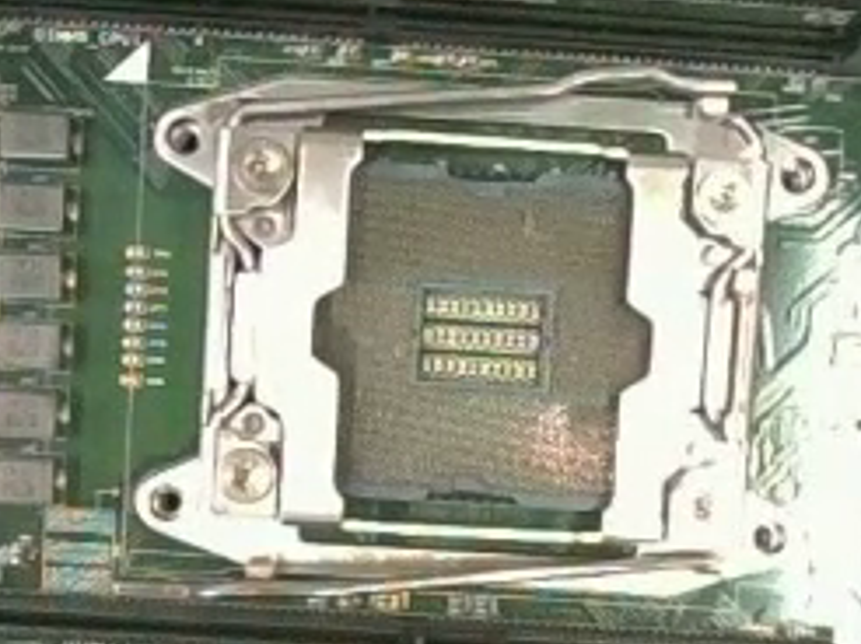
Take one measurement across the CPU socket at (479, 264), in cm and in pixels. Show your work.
Physical size ≈ 7.1 cm
Endpoints: (474, 89), (489, 551)
Size in the image = √((489 − 474)² + (551 − 89)²) = 462 px
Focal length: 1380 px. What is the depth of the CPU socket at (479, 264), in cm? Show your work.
Depth = focal length × physical size ÷ size in the image = 1380 × 7.1 ÷ 462 = 21.2 cm
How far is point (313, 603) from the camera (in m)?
0.218
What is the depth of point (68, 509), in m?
0.218
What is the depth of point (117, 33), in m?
0.212
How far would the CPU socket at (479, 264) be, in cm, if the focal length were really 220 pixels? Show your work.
Depth = focal length × physical size ÷ size in the image = 220 × 7.1 ÷ 462 = 3.4 cm
